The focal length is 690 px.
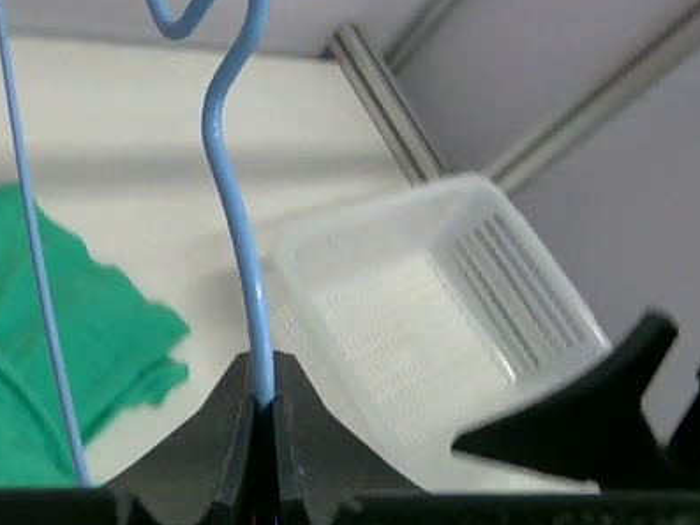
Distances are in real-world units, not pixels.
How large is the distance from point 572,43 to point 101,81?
0.55 m

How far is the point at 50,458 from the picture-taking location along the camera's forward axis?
1.429 feet

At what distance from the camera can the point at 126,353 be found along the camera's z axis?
52.8 cm

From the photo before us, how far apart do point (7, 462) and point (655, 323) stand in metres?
0.37

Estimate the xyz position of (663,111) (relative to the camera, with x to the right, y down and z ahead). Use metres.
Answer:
(0.334, -0.161, 0.784)

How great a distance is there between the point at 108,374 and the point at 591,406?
13.44 inches

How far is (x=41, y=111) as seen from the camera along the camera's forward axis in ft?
2.05

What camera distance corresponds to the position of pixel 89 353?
1.660 ft

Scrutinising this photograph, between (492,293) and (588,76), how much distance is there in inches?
11.21

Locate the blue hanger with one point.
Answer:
(219, 154)

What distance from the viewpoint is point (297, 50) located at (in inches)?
37.28

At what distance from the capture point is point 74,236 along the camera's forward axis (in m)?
0.56

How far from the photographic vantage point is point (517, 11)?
91.2 cm

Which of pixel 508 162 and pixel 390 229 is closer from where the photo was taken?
pixel 390 229

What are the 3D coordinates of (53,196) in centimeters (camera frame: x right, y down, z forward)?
(-25.9, -5.8, 58.3)

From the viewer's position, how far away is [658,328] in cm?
33.9

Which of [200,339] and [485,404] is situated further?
[485,404]

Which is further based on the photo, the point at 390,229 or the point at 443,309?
the point at 443,309
